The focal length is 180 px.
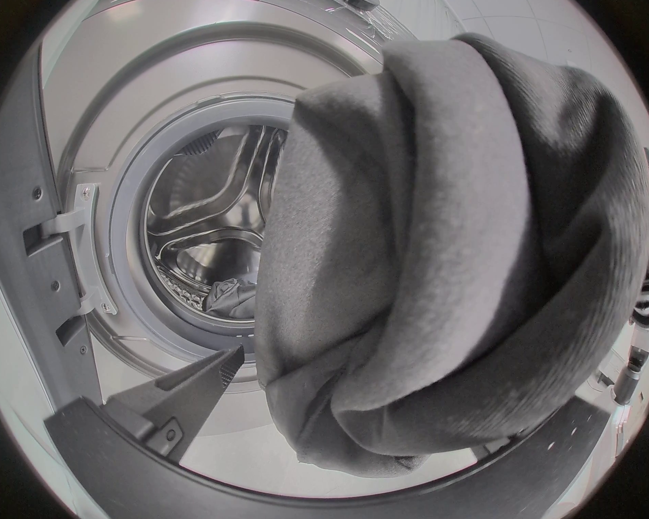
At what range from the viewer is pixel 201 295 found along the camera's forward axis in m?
0.42

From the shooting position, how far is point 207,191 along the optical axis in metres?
0.34

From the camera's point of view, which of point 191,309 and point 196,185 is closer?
point 191,309

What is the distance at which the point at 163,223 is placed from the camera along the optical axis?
317 mm

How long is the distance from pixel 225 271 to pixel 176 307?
0.28 metres

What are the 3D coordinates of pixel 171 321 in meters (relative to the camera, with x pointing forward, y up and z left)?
(0.169, -0.077, 0.187)

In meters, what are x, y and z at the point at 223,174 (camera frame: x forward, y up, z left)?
(0.342, 0.190, 0.227)

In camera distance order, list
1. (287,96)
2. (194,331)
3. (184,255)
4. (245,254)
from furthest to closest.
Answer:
(245,254)
(184,255)
(194,331)
(287,96)

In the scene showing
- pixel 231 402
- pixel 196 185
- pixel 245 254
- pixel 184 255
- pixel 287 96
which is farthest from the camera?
pixel 245 254

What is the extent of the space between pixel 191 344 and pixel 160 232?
310mm

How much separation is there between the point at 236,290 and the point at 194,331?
139 millimetres

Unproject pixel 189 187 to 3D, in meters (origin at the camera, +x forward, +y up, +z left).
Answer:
(0.319, 0.159, 0.300)

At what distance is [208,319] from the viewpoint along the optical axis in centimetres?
23.7

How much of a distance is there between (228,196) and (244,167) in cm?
7.6

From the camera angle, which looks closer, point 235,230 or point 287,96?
point 287,96

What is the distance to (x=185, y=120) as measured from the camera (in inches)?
3.51

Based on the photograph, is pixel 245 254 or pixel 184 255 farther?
pixel 245 254

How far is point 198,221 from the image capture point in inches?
13.94

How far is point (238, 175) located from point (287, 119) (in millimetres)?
289

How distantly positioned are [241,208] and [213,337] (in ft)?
0.96

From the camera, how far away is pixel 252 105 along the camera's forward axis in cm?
10.8

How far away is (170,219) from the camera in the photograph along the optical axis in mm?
322

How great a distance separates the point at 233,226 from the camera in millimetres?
401
